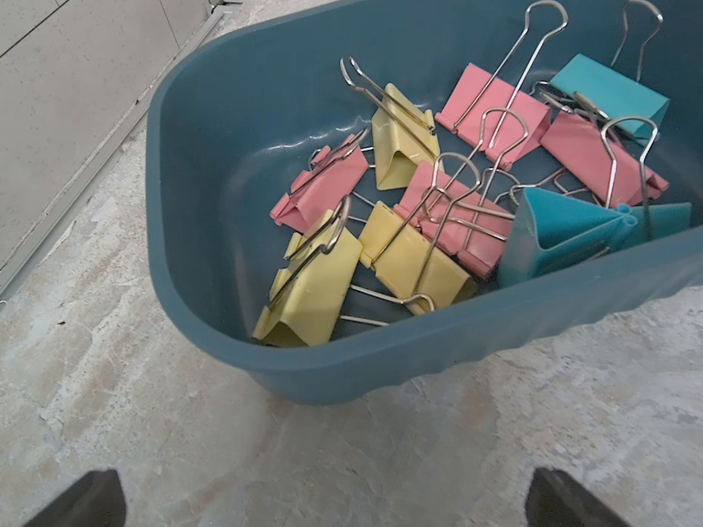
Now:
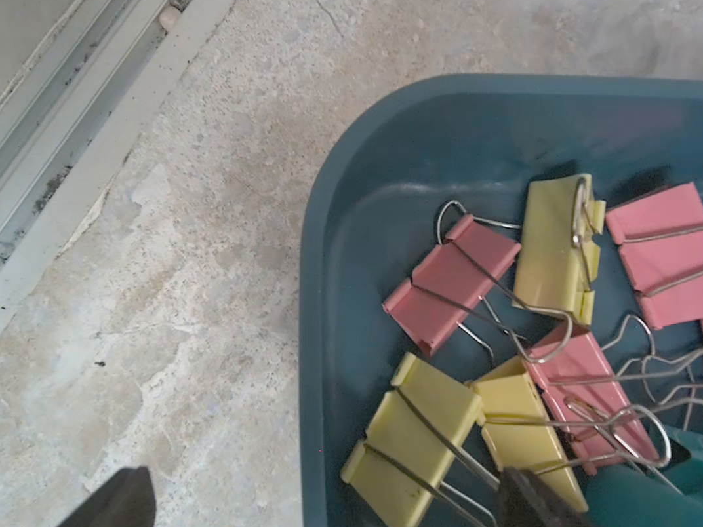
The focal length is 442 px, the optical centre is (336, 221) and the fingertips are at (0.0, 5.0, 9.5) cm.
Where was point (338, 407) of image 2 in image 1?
[247, 292]
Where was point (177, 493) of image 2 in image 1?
[117, 403]
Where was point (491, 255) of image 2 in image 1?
[352, 165]
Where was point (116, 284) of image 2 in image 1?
[77, 270]
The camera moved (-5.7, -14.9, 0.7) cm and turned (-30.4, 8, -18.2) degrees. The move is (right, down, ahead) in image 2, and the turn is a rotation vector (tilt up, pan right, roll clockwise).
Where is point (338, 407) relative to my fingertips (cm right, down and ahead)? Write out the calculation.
Same point in image 1: (247, 292)
Lens distortion: small
Without the rotation = (247, 292) rotated by (30.4, -8, 18.2) degrees = (191, 3)
Parallax in y = 3 - 407 = -404 px
Pixels from centre = 3 - 221 = -218 px
Depth = (focal length × move down - pixels from centre × move ahead) / parallax = (442 × (-14.9) - (-218) × 0.7) / (-404) = (-6585.8 - (-152.6)) / (-404) = -6433.2 / (-404) = 15.9 cm
Right of the camera ≈ 0.1 cm
Down from the camera ≈ 6.3 cm
Offset = (right, down, depth) - fingertips = (0.1, 6.3, 15.9) - (0.0, 5.0, 9.5) = (0.1, 1.3, 6.4) cm
Would closing now pinch that exact spot? no
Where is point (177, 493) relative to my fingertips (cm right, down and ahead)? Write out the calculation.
Same point in image 1: (117, 403)
Lens distortion: small
Without the rotation = (117, 403) rotated by (30.4, -8, 18.2) degrees = (31, 76)
Parallax in y = 76 - 493 = -417 px
Pixels from centre = 76 - 221 = -145 px
Depth = (focal length × move down - pixels from centre × move ahead) / parallax = (442 × (-14.9) - (-145) × 0.7) / (-417) = (-6585.8 - (-101.5)) / (-417) = -6484.3 / (-417) = 15.5 cm
Right of the camera ≈ -5.6 cm
Down from the camera ≈ 8.9 cm
Offset = (right, down, depth) - fingertips = (-5.6, 8.9, 15.5) - (0.0, 5.0, 9.5) = (-5.6, 3.9, 6.0) cm
Would closing now pinch that exact spot? no
